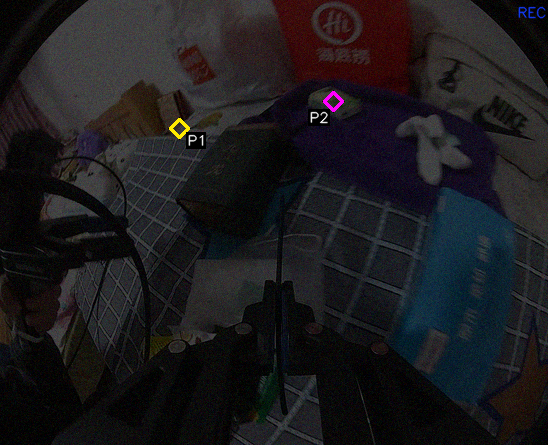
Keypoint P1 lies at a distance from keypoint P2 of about 36.5 cm.
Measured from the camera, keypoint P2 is 27.5 cm away.
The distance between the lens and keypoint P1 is 43.0 cm.
